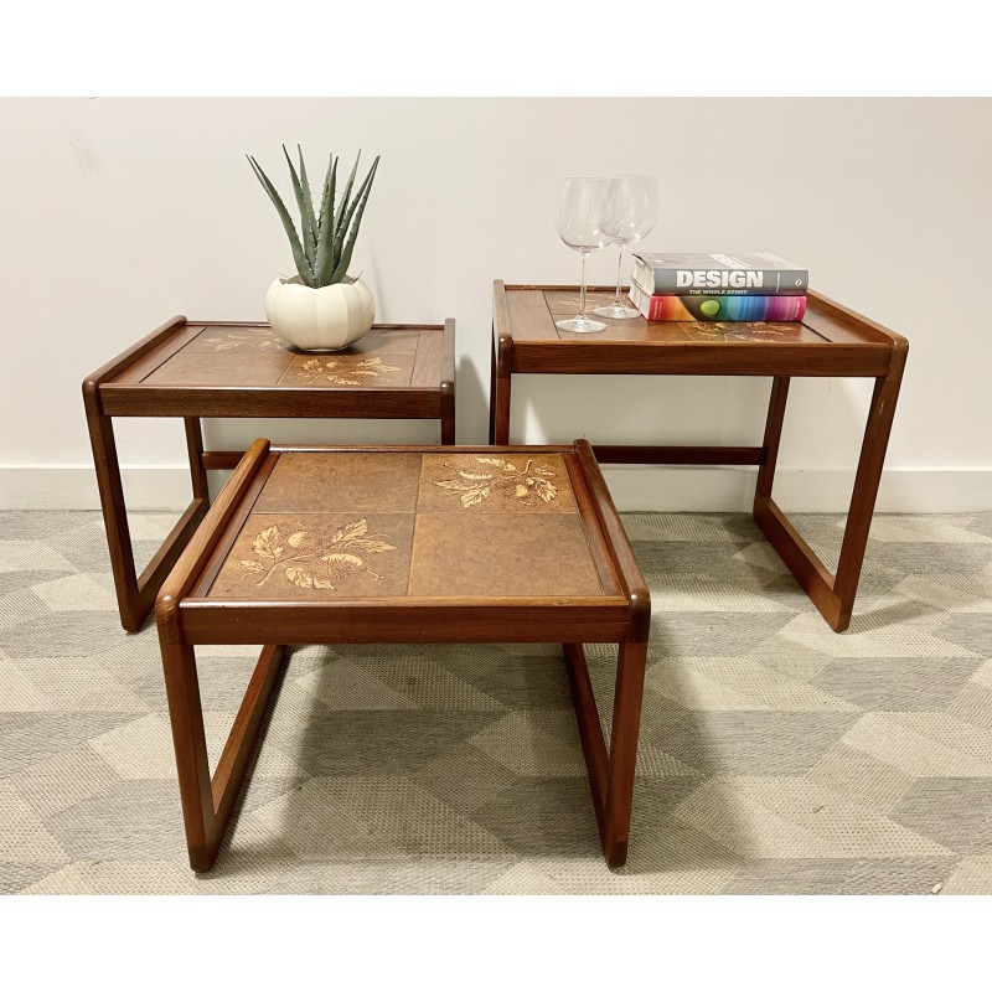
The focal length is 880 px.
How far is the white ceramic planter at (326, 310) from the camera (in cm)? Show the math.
Edges: (265, 314), (375, 314)
True span ≈ 19.6 cm
Apparent span = 375 - 265 = 110 px
Depth = focal length * true span / apparent span = 880 * 19.6 / 110 = 156.8 cm
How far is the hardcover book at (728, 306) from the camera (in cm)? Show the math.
Edges: (630, 301), (805, 312)
True span ≈ 30.5 cm
Apparent span = sqrt((805 - 630)^2 + (312 - 301)^2) = 175 px
Depth = focal length * true span / apparent span = 880 * 30.5 / 175 = 153.4 cm
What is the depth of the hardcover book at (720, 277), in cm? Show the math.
Edges: (632, 274), (808, 274)
True span ≈ 30.6 cm
Apparent span = 808 - 632 = 176 px
Depth = focal length * true span / apparent span = 880 * 30.6 / 176 = 153.0 cm
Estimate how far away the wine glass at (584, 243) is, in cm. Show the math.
Edges: (582, 179), (580, 334)
True span ≈ 25.6 cm
Apparent span = sqrt((582 - 580)^2 + (334 - 179)^2) = 155 px
Depth = focal length * true span / apparent span = 880 * 25.6 / 155 = 145.3 cm
